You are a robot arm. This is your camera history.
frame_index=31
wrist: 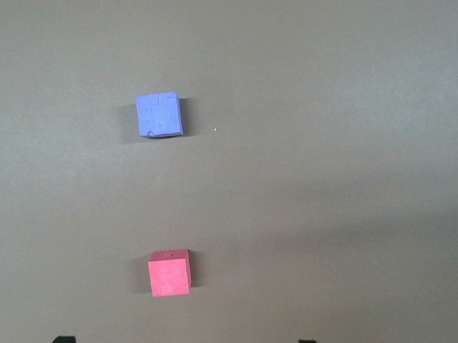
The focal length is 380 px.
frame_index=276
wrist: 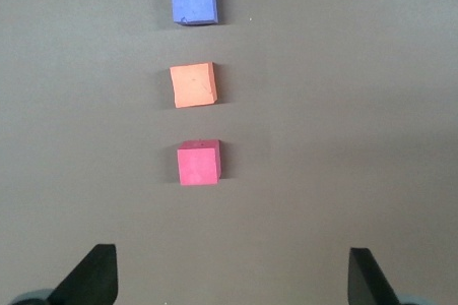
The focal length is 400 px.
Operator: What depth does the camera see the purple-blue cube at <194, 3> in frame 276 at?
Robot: 580 millimetres.
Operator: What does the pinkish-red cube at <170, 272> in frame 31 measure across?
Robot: 69 millimetres.
